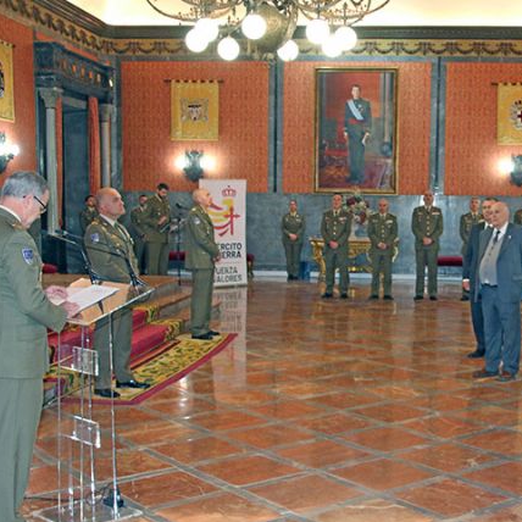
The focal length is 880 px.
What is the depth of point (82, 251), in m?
4.340
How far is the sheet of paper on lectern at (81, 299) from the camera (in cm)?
393.2
